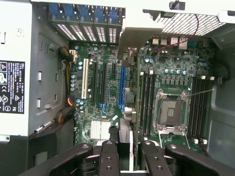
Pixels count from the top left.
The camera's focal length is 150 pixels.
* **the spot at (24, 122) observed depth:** 0.179 m.
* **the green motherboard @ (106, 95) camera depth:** 0.325 m.
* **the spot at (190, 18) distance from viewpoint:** 0.217 m.
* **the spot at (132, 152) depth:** 0.117 m.
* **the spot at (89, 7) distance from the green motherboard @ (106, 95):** 0.181 m.
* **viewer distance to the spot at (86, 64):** 0.307 m.
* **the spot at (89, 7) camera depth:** 0.196 m.
